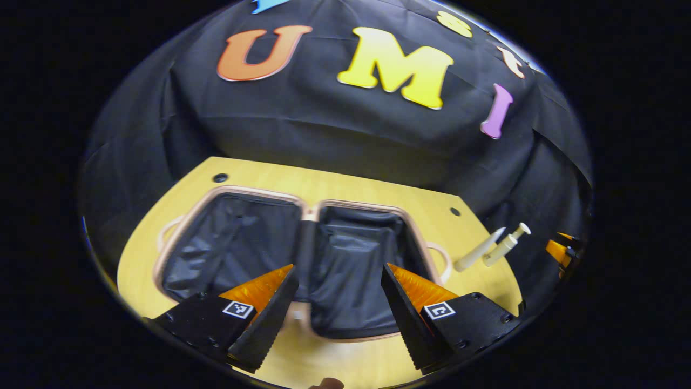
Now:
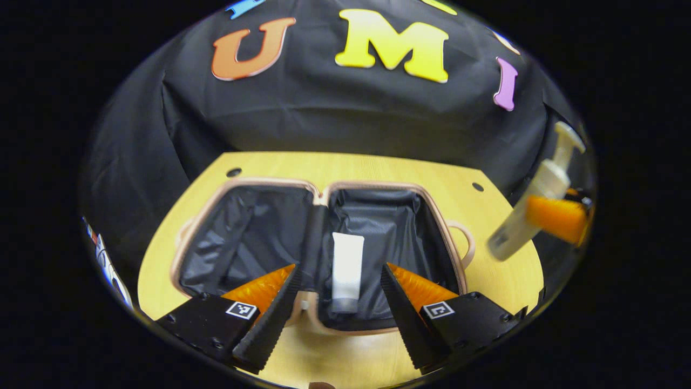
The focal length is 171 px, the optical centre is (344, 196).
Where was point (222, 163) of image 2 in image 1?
[208, 166]
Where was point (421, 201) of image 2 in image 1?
[403, 223]
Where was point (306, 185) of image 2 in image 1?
[296, 199]
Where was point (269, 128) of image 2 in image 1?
[261, 138]
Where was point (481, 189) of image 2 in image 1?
[458, 214]
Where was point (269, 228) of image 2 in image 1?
[257, 239]
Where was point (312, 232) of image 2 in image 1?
[302, 245]
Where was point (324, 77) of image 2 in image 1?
[324, 93]
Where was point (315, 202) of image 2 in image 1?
[304, 217]
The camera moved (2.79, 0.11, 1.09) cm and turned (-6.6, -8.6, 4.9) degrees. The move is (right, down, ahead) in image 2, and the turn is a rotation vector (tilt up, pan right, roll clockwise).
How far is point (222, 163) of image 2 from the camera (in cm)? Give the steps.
In image 1: (208, 166)
Lens distortion: too large to triangulate
Estimated depth: about 48.4 cm
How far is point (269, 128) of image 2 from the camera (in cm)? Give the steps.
In image 1: (261, 138)
Lens distortion: too large to triangulate
Estimated depth: about 47.4 cm
